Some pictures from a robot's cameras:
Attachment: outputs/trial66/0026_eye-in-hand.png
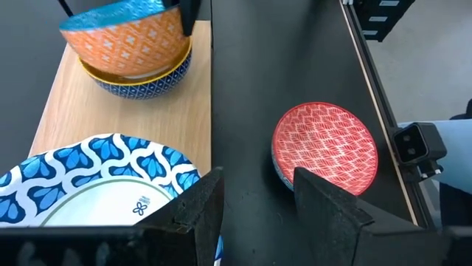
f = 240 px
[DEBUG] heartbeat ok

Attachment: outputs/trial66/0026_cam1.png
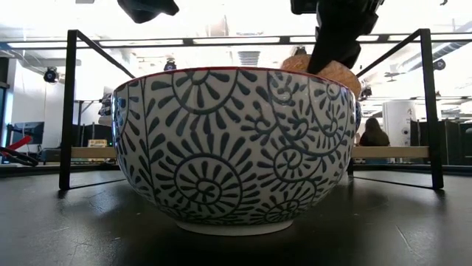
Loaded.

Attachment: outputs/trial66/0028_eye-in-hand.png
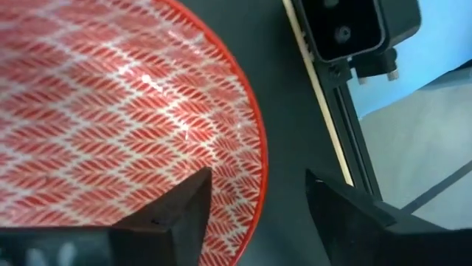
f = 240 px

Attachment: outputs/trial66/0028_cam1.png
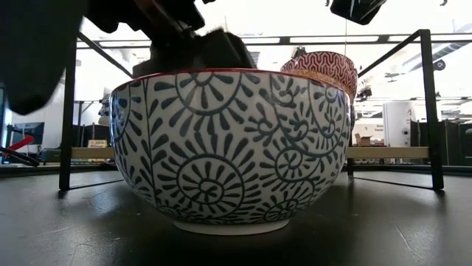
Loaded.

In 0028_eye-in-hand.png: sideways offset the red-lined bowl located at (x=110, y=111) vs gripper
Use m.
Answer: left by 0.069
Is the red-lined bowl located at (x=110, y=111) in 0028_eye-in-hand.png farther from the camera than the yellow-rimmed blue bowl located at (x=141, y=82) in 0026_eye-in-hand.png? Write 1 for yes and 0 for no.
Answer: 0
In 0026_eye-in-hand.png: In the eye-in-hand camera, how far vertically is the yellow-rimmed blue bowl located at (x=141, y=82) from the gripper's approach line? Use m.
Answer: up by 0.024
